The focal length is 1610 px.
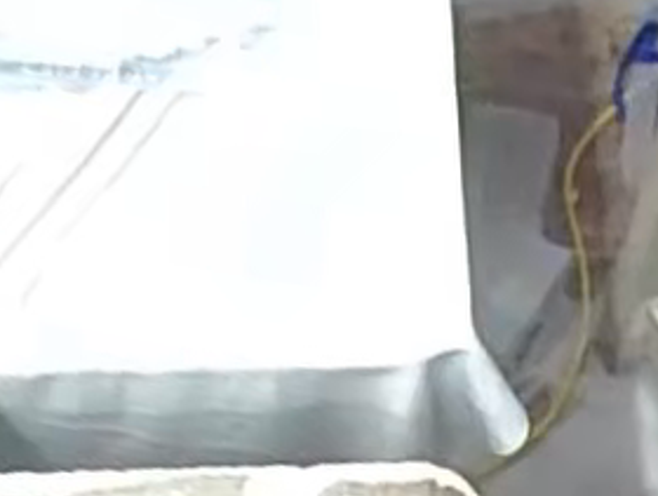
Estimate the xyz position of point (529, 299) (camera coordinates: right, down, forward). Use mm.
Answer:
(202, 52, 1608)

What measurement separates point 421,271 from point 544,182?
99.4 cm

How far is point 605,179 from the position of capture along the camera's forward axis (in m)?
1.692

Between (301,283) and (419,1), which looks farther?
(419,1)

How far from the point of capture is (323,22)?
0.740m

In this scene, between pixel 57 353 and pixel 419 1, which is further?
pixel 419 1

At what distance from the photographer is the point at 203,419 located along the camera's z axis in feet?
2.290

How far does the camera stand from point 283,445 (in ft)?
2.349

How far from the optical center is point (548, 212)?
1647mm

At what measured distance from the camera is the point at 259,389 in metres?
0.670

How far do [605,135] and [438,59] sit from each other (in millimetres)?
974

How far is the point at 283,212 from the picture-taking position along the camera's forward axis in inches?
27.53

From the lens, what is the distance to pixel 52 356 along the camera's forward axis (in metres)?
0.655

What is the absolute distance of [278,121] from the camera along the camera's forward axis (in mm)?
726

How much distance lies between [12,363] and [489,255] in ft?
3.305

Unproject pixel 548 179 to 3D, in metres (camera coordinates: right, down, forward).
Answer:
(0.228, -0.071, 1.659)

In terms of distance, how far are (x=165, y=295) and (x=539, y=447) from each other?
829 millimetres

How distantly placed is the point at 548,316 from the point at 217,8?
2.987 feet

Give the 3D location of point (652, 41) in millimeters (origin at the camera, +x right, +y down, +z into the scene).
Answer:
(349, -223, 1723)

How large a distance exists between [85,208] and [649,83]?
113.3cm
